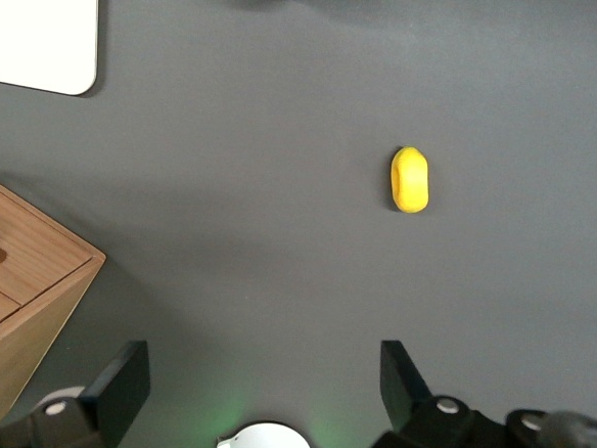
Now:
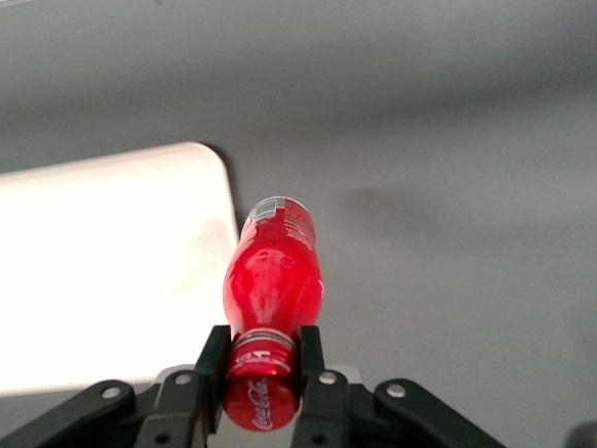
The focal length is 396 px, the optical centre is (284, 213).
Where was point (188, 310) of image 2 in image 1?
[42, 27]
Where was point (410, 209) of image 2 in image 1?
out of view
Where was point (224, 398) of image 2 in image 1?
on the gripper
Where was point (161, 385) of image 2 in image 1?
on the gripper
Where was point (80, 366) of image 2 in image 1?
out of view
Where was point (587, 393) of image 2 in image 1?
[346, 204]
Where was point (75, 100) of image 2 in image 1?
out of view
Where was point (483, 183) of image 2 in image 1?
out of view
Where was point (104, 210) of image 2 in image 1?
out of view
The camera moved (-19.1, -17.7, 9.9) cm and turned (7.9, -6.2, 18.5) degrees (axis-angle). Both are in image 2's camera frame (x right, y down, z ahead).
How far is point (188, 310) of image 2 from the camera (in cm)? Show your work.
In image 1: (42, 27)
Lens distortion: small
With the camera's turn undone = (42, 27) rotated by (-7.9, 6.2, -18.5) degrees = (72, 168)
Parallax in y = 168 − 310 = -142 px
Pixels from centre = 168 − 213 = -45 px
Depth = (focal length × move down − pixels from centre × move ahead) ÷ parallax = (396 × (-17.7) − (-45) × 9.9) ÷ (-142) = (-7009.2 − (-445.5)) ÷ (-142) = -6563.7 ÷ (-142) = 46.2 cm
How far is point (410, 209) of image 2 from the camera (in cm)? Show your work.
In image 1: out of view, so can't triangulate
Estimated depth ≈ 41.6 cm
